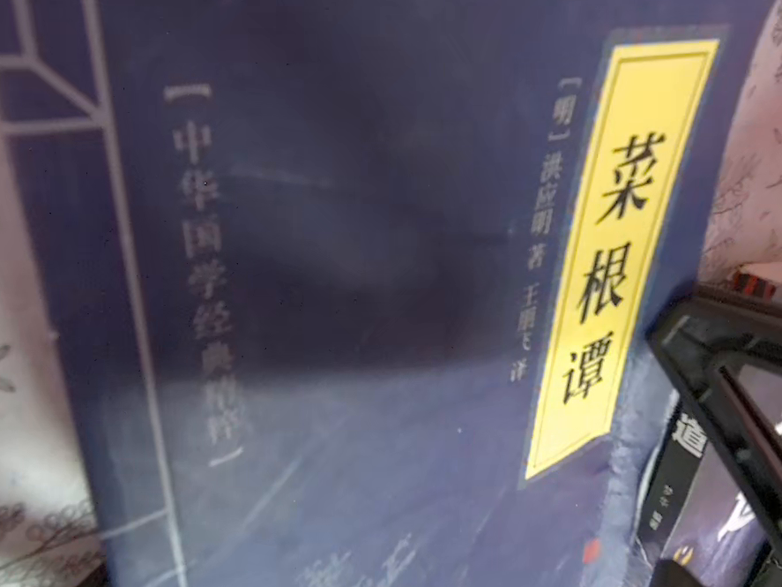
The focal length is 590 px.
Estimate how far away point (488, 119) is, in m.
0.10
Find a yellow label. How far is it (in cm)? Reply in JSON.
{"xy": [655, 76], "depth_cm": 11.7}
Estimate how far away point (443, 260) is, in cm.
10.2
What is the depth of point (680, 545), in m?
0.21
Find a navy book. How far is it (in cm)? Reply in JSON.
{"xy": [367, 149], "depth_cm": 8.6}
